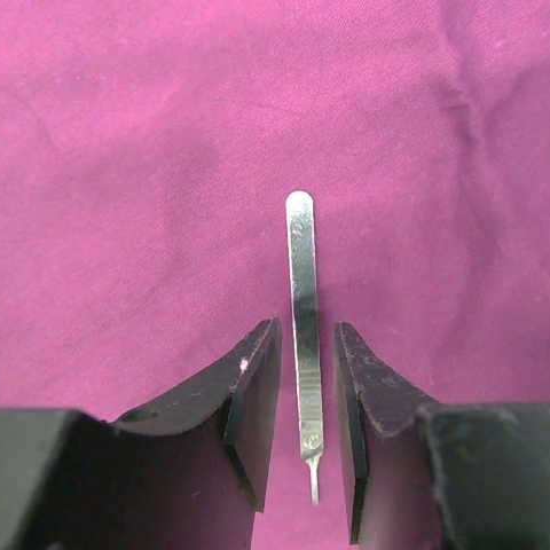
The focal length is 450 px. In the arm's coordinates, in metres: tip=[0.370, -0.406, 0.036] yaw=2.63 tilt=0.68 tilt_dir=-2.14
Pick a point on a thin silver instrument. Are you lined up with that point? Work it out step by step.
Thin silver instrument: pixel (300, 217)
Where the gripper would land if lowered vertically: (305, 318)
Gap right in the picture ~ -0.001 m
Gap up in the picture ~ 0.036 m
Picture right, in the arm's axes = (cos(yaw), sin(yaw)) = (cos(2.63), sin(2.63)) = (-0.872, 0.490)
Picture up, in the arm's axes = (-sin(yaw), cos(yaw)) = (-0.490, -0.872)
Move = gap right * picture right + gap up * picture up = -0.001 * (-0.872, 0.490) + 0.036 * (-0.490, -0.872) = (-0.017, -0.032) m
Goal = tip + move = (0.370, -0.406) + (-0.017, -0.032) = (0.353, -0.438) m
Distance to move = sqrt((-0.017)**2 + (-0.032)**2) = 0.036 m
Lined up (within 0.02 m)? 0.036 >= 0.02, so no
